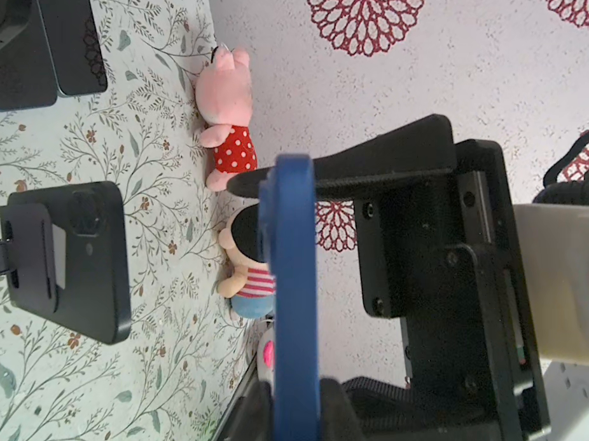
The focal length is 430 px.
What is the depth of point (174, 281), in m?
0.549
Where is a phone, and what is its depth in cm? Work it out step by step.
Position in the image: (86, 204)
Endpoints: (67, 186), (70, 328)
Size in the image = sqrt((70 - 67)^2 + (328 - 186)^2) = 142 px
Real size: about 7.0 cm
Depth = focal length * real size / size in the image = 430 * 7.0 / 142 = 21.2 cm
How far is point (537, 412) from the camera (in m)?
0.146
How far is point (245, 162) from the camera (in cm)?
66.3
